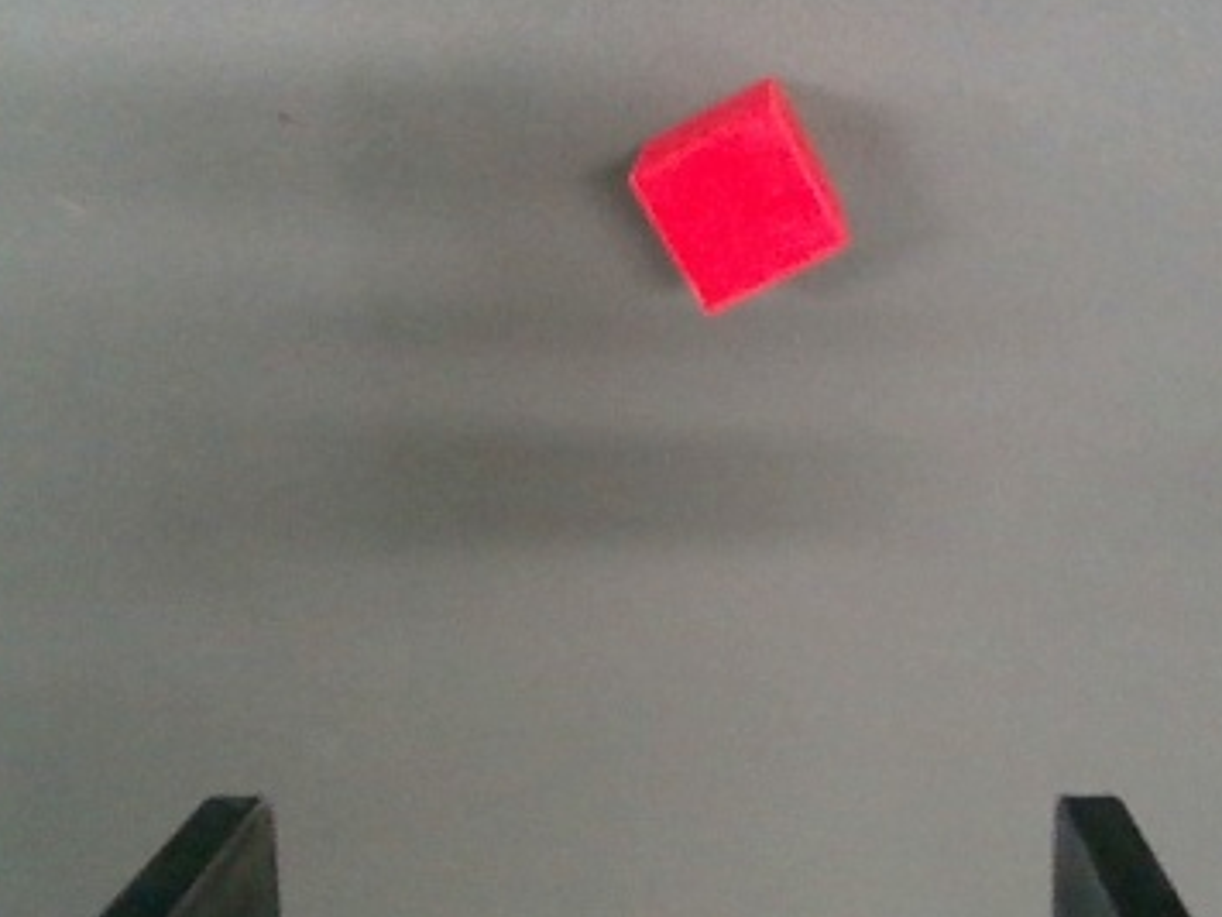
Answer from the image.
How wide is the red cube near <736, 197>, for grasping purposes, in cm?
approx. 3.8cm

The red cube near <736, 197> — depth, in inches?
approx. 11.3in

